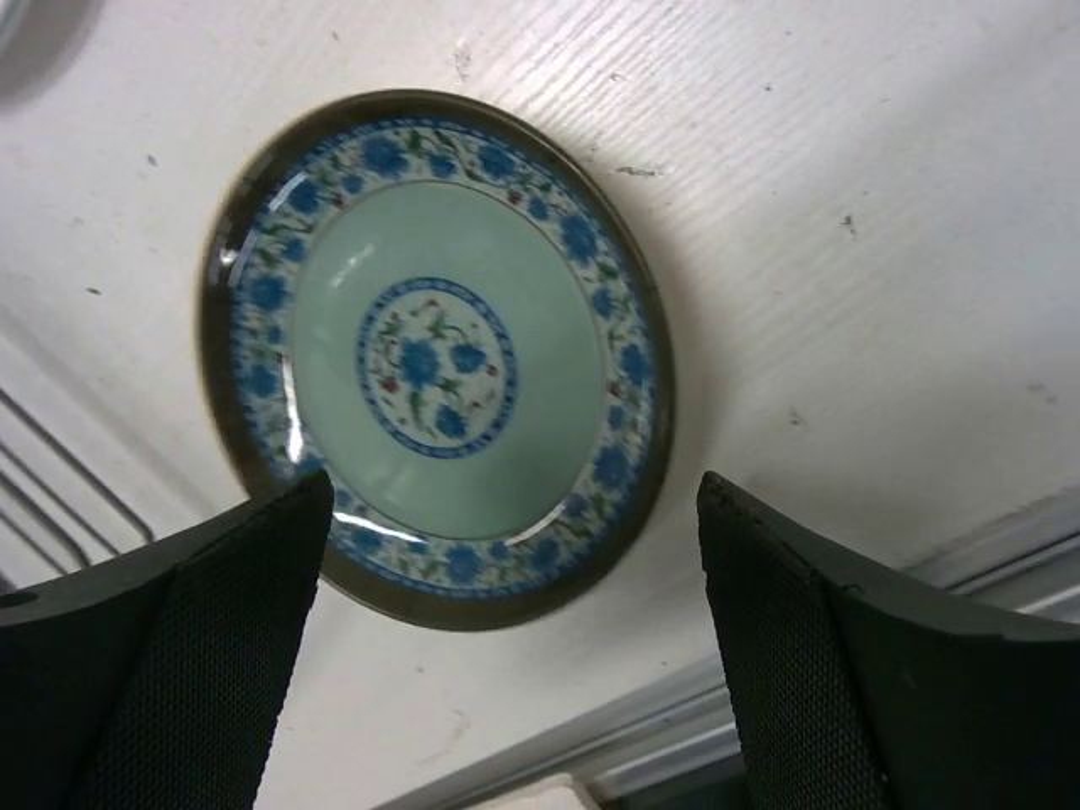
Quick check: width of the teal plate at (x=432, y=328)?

15.1 centimetres

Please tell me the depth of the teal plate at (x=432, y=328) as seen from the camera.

19.3 centimetres

